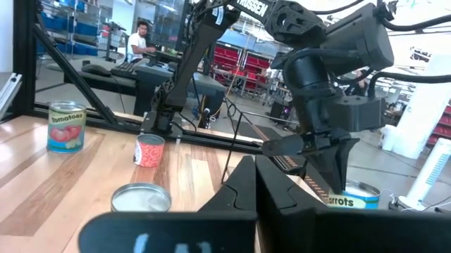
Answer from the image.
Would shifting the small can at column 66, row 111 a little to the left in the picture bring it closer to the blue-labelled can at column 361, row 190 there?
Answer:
no
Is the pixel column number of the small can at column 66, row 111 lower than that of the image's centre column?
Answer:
yes
